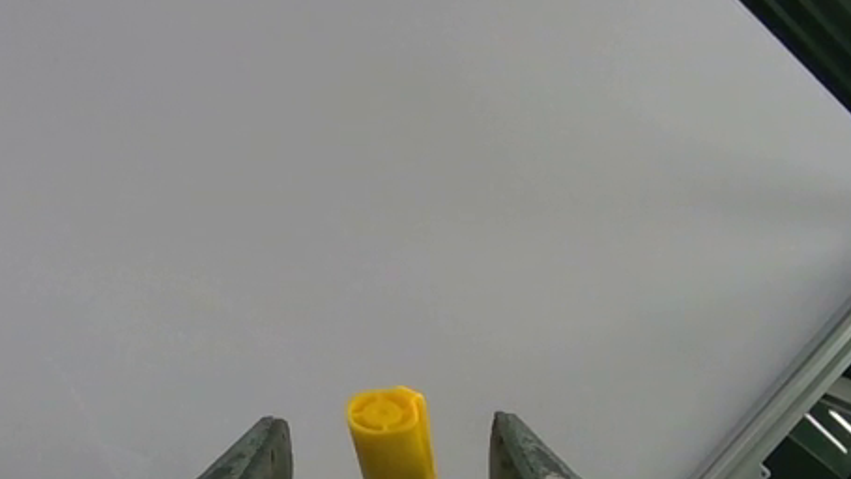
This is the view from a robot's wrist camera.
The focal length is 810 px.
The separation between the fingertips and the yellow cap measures 19 mm.
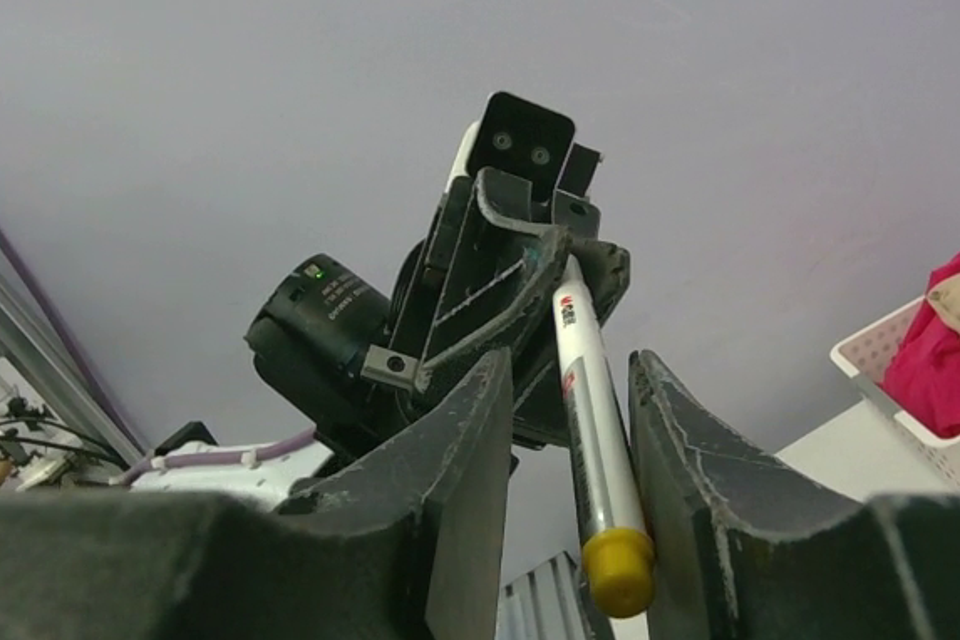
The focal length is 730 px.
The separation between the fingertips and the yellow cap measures 56 mm.
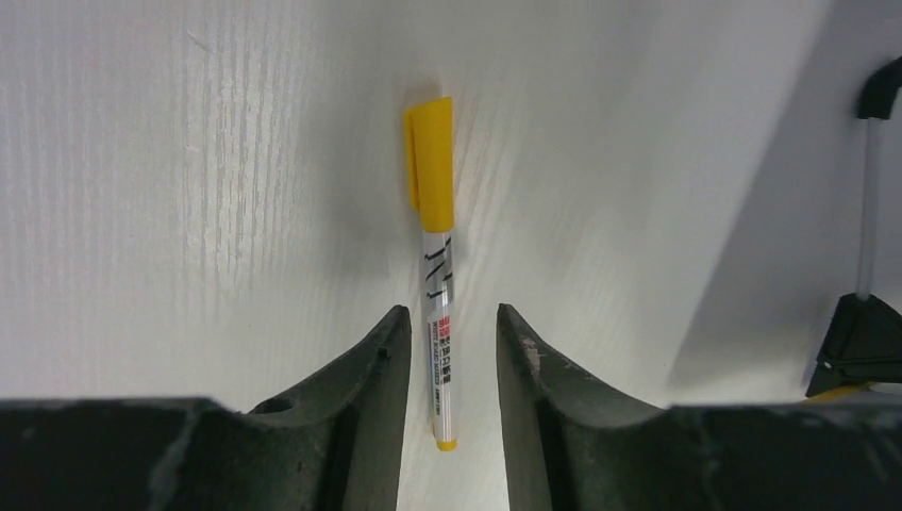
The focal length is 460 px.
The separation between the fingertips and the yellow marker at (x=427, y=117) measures 62 mm.
